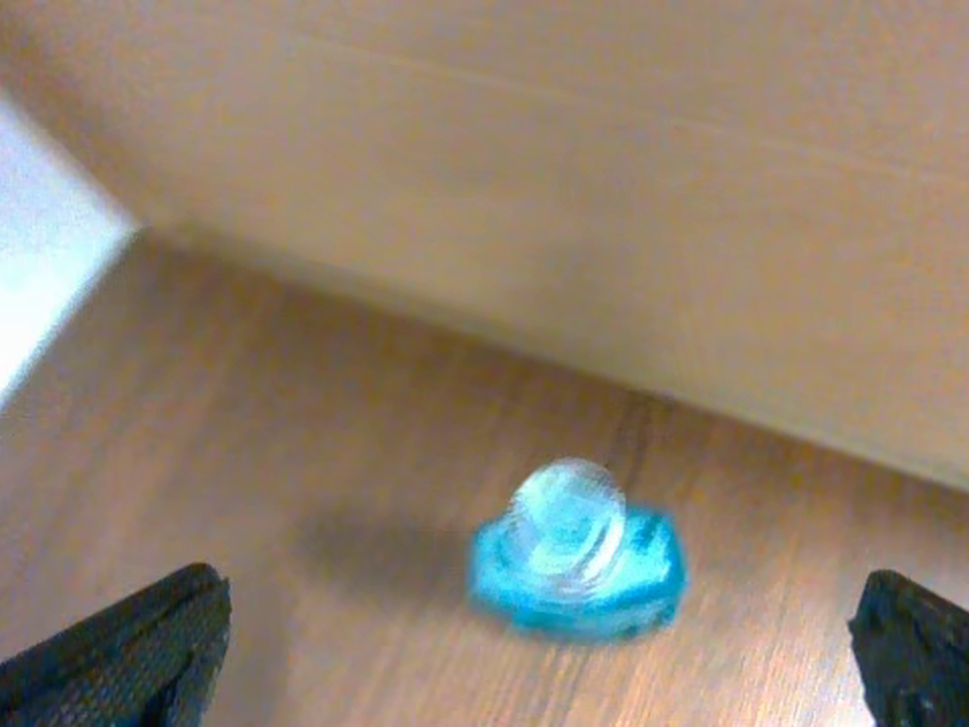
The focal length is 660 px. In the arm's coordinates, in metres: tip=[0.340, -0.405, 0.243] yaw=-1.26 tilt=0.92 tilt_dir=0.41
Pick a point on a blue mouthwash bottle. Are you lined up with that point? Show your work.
Blue mouthwash bottle: pixel (578, 574)
Going straight down, the gripper lands at: (611, 678)
Error right in the image ≈ -0.008 m
Error up in the image ≈ 0.033 m
Image right, in the arm's axes = (cos(yaw), sin(yaw)) = (cos(-1.26), sin(-1.26)) = (0.306, -0.952)
Image up, in the arm's axes = (-sin(yaw), cos(yaw)) = (0.952, 0.306)
Move = error right × image right + error up × image up = -0.008 × (0.306, -0.952) + 0.033 × (0.952, 0.306) = (0.029, 0.018) m
Target = tip + move = (0.340, -0.405) + (0.029, 0.018) = (0.369, -0.387) m
Distance to move = √(0.029² + 0.018²) = 0.034 m
Lined up (within 0.02 m)? 0.034 ≥ 0.02, so no
